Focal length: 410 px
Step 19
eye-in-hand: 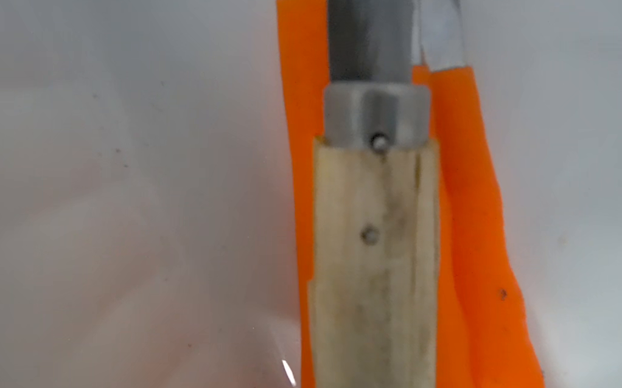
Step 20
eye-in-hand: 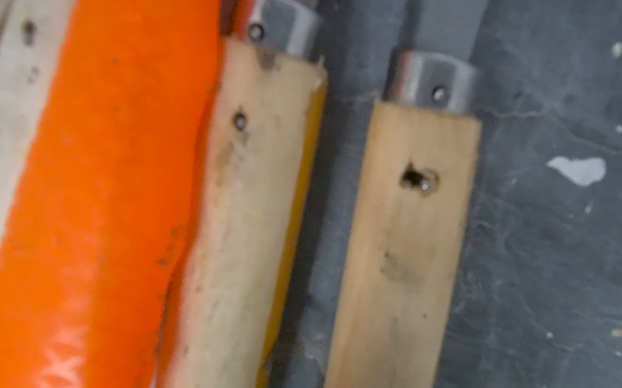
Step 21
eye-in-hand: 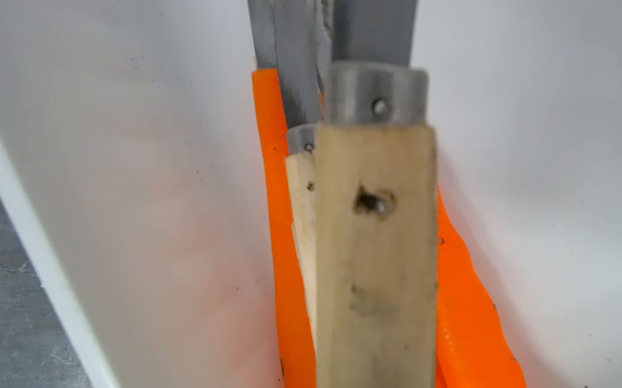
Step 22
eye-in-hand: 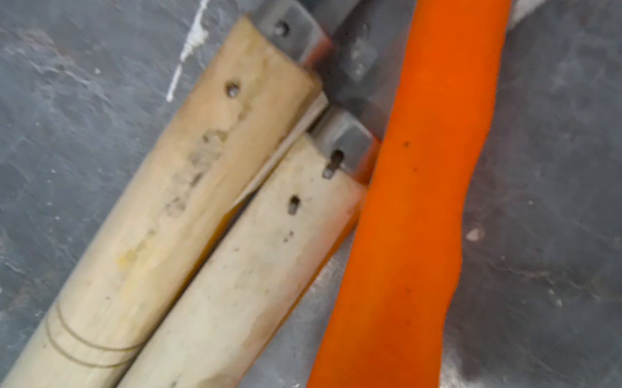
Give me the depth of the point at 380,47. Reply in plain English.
93mm.
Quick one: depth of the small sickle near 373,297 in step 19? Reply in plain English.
It's about 61mm away.
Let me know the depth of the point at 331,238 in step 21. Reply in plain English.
About 64mm from the camera.
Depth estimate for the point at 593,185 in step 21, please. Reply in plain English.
150mm, roughly.
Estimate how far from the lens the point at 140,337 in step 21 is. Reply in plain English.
I'd estimate 125mm.
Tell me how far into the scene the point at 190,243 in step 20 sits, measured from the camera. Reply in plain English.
Close to 78mm.
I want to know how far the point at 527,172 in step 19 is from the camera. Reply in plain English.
Roughly 106mm.
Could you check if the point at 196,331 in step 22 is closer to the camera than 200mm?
Yes
